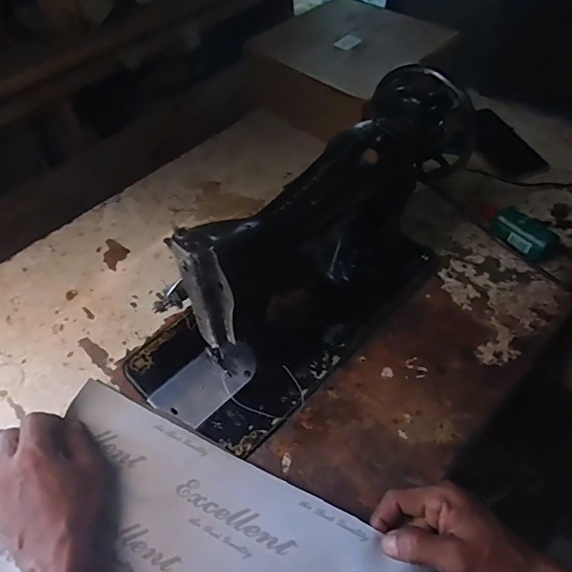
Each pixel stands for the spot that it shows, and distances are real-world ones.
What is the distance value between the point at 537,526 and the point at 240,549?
91.6cm

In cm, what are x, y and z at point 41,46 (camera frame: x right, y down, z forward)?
(-34.5, -33.8, 66.4)

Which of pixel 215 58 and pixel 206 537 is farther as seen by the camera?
pixel 215 58

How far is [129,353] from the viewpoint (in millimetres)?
532

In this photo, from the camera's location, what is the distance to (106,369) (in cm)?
52.0

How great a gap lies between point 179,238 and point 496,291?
0.394 m

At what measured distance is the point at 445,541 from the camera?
0.367 m

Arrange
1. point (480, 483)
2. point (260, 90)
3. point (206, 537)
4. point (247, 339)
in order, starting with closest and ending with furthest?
point (206, 537), point (247, 339), point (260, 90), point (480, 483)

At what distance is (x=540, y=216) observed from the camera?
0.668 m

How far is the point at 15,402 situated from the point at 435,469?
435 millimetres

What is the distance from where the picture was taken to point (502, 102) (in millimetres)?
838

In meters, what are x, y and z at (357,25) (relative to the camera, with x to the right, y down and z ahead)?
(0.119, -0.432, 0.781)

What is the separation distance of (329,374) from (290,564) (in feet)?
0.608

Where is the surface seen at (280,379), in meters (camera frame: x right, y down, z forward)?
(-0.006, 0.100, 0.505)

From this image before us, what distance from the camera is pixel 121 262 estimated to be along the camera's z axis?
61.6 cm

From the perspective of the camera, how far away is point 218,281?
39.3cm

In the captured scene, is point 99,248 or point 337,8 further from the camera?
point 337,8

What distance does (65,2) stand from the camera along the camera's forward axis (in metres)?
0.637

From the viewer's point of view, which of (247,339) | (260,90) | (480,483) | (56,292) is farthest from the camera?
(480,483)

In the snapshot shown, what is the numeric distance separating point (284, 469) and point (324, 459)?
39mm

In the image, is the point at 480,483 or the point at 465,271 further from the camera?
the point at 480,483

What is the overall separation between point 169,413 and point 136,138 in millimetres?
524

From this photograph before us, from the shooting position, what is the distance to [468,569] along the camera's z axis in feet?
1.170
